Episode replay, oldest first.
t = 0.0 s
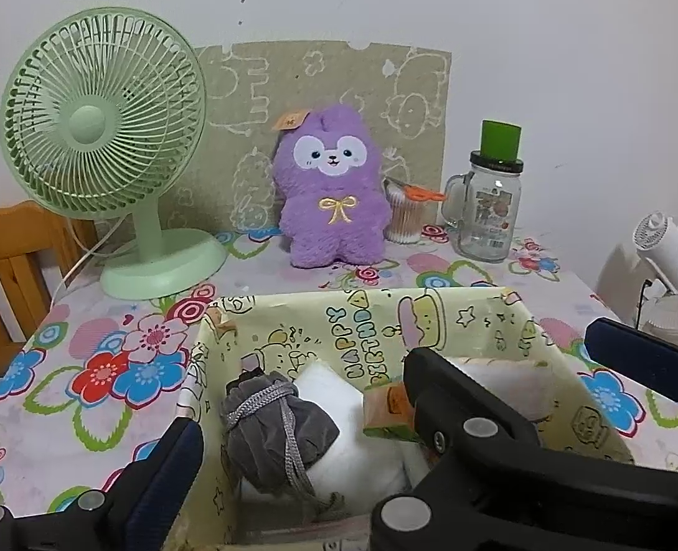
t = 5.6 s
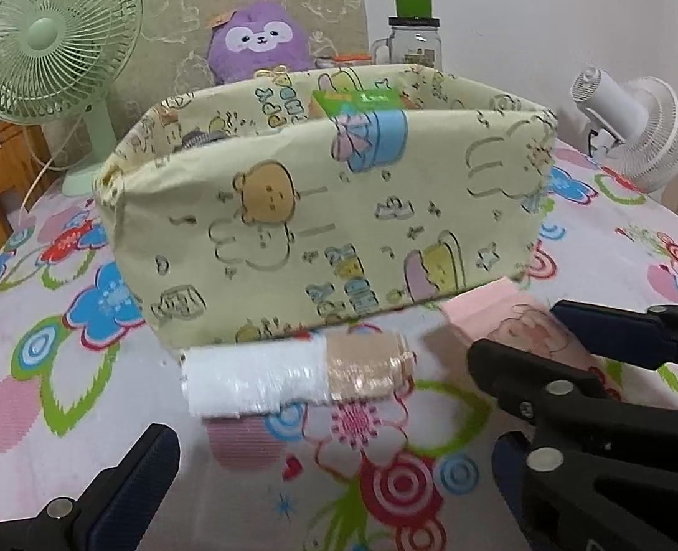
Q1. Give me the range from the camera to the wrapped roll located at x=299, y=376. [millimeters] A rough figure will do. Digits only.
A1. 147

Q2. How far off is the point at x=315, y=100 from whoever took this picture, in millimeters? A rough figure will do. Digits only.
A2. 184

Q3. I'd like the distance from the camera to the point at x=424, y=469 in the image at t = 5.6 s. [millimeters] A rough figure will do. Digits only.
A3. 125

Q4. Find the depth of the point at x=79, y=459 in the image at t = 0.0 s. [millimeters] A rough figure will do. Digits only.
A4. 213

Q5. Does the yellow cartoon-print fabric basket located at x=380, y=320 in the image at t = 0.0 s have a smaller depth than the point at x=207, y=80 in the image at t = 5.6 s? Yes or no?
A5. Yes

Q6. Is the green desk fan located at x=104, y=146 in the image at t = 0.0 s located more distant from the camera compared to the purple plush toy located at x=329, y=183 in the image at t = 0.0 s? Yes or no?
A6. No

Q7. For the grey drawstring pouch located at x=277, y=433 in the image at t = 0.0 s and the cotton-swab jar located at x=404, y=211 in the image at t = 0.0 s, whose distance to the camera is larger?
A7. cotton-swab jar

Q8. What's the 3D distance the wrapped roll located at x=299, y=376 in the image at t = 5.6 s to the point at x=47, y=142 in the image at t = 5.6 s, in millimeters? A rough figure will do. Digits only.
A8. 642

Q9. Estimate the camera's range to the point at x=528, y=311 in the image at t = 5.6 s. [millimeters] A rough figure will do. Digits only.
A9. 140

